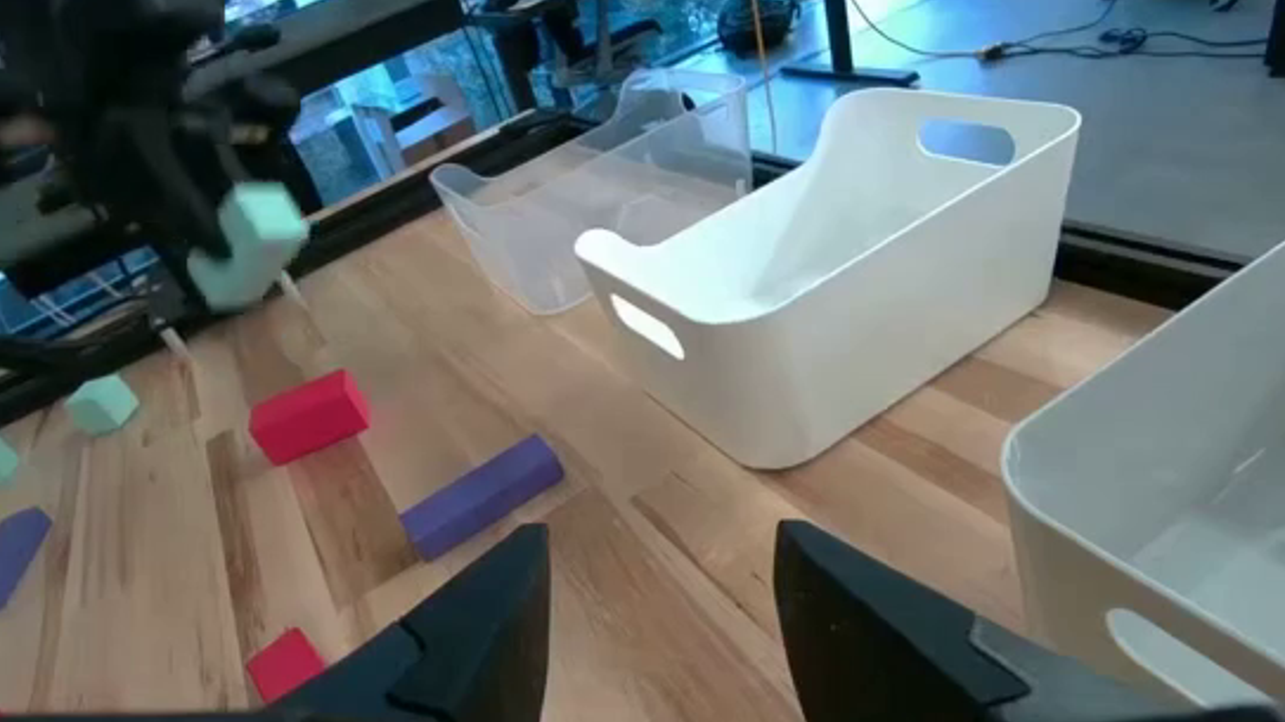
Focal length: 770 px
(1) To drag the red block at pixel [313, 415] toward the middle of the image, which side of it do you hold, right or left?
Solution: right
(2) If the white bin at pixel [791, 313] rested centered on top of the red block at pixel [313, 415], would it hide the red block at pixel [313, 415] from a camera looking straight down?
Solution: yes
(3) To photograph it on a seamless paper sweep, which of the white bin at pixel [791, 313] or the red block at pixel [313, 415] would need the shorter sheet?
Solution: the red block
